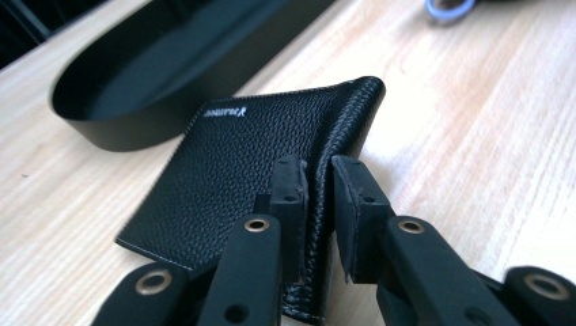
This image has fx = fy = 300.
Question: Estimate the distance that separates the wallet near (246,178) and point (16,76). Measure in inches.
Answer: Straight line: 15.6 in.

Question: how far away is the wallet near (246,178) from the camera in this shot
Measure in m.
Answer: Roughly 0.115 m.

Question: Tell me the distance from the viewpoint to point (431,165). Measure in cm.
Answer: Approximately 13.3 cm.

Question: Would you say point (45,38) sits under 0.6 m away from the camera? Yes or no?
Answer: no

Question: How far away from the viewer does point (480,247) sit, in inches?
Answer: Depth: 4.2 in.

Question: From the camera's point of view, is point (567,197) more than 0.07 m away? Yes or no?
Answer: yes

